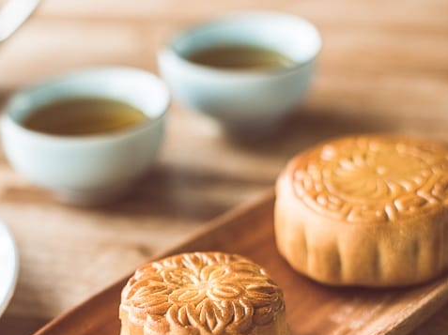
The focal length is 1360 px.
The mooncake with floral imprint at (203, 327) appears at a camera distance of 0.407 m.
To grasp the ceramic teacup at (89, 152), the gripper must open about 0.063 m.
